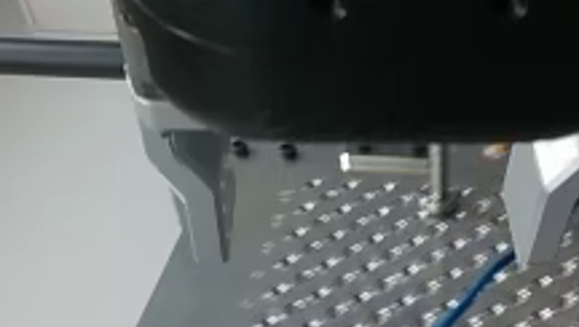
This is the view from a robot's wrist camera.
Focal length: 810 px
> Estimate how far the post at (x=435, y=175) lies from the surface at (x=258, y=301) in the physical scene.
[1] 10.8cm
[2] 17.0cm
[1] 10.8cm
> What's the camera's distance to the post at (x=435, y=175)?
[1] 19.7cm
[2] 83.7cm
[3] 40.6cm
[3] 40.6cm
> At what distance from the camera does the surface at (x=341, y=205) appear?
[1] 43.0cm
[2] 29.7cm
[1] 43.0cm
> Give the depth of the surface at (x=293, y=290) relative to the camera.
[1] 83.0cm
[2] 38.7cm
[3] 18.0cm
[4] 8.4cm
[2] 38.7cm
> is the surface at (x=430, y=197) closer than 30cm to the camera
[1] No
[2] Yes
[1] No
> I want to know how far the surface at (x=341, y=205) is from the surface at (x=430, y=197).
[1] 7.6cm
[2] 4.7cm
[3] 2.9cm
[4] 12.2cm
[2] 4.7cm
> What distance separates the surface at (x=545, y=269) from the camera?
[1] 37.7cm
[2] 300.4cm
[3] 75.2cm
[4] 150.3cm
[1] 37.7cm
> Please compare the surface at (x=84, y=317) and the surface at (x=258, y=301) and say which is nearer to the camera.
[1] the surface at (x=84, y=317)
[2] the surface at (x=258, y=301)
[2] the surface at (x=258, y=301)
